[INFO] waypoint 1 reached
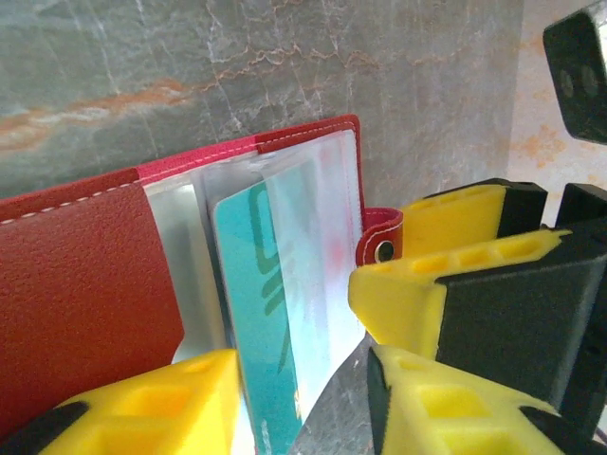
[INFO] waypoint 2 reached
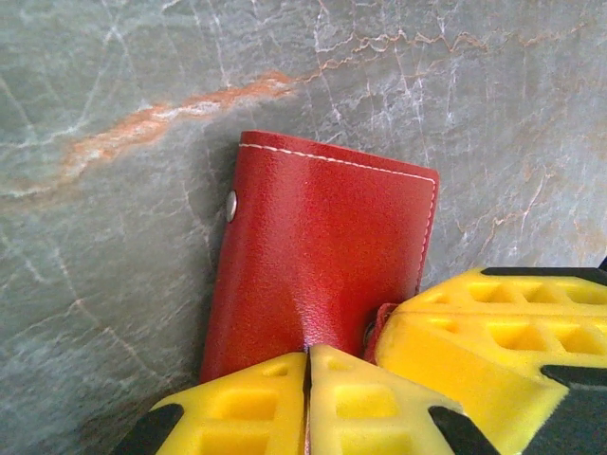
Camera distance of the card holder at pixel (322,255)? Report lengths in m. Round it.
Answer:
0.09
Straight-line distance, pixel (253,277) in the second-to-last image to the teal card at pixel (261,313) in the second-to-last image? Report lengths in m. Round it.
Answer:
0.01
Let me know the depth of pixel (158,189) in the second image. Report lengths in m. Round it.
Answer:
0.07
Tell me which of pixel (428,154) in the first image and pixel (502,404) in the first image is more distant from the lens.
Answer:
pixel (428,154) in the first image
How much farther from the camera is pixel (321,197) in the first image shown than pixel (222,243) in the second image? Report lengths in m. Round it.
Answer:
0.05
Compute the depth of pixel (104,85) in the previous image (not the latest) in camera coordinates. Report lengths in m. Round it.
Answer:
0.08
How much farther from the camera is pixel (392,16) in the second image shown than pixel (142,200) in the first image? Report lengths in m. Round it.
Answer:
0.03
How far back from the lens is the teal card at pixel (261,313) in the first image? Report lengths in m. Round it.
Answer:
0.10
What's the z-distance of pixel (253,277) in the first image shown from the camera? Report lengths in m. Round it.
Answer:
0.10
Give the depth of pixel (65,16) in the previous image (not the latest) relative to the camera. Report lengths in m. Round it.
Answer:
0.07
